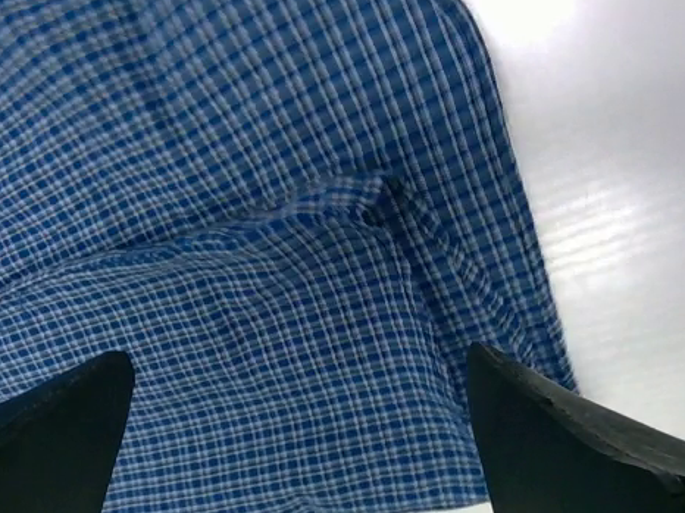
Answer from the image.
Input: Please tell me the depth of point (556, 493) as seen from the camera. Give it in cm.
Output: Its depth is about 9.3 cm.
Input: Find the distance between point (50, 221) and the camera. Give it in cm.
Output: About 22.4 cm from the camera.
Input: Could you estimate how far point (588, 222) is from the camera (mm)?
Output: About 201 mm from the camera.
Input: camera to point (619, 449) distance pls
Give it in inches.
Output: Close to 3.2 in.
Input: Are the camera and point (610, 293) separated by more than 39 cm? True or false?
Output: false
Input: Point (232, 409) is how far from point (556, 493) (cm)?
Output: approx 17.6 cm
